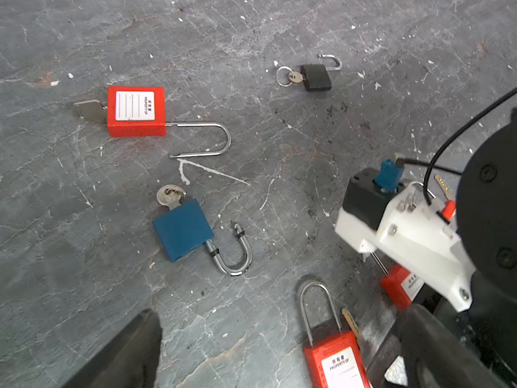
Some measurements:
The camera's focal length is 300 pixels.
Operator: In which direction and by how much should the end effector translate sideways to align with the red padlock seen at (334,362)? Tell me briefly.
Robot: Approximately 42 mm to the right.
Operator: vertical offset of the red padlock seen at (334,362) from the tool axis in the tool frame? Answer in a sentence.
Robot: Shift 144 mm down to line up.
Operator: How far should I advance the hand so its fingertips are level with the red padlock seen at (334,362)? Tell me briefly.
Robot: Estimated 76 mm.
